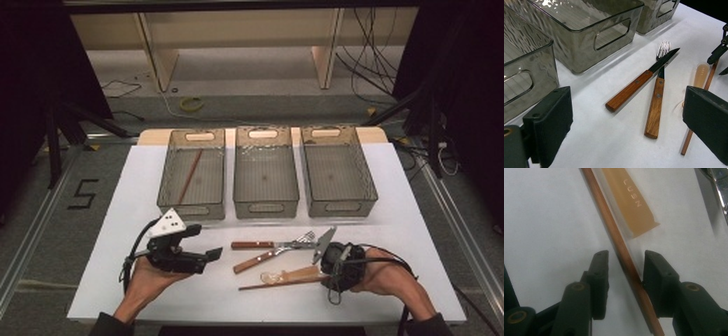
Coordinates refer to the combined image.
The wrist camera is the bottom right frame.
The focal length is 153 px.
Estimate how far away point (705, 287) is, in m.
0.120
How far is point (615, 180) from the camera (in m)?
0.104
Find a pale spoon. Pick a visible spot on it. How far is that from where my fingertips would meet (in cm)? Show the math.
Where the fingertips would meet: at (624, 260), depth: about 11.2 cm
Pale spoon: at (629, 202), depth: about 10.0 cm
Ahead = object depth - fingertip depth = 10.0 - 11.2 = -1.2 cm
Right of the fingertips: about 0.2 cm
Down from the fingertips: about -3.9 cm
Straight-line distance = sqrt(ahead^2 + right^2 + down^2) = sqrt((-1.2)^2 + 0.2^2 + (-3.9)^2) = 4.1 cm
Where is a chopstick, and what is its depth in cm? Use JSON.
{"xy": [619, 248], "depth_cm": 11.4}
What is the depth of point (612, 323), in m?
0.119
